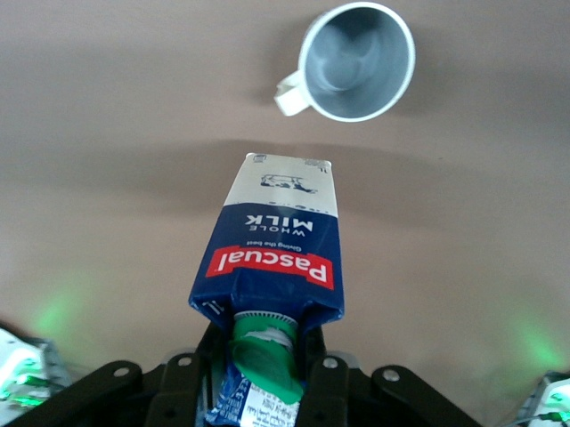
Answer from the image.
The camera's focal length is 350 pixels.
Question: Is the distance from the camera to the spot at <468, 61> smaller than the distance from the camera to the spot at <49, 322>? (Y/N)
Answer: Y

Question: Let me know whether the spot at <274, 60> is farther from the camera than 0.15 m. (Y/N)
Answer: Y

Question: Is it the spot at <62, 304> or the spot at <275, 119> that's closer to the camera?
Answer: spot at <275, 119>

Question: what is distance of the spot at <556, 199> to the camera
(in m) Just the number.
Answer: 0.406

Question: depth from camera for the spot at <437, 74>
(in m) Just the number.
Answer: 0.338

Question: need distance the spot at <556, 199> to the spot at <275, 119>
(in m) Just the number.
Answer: 0.344

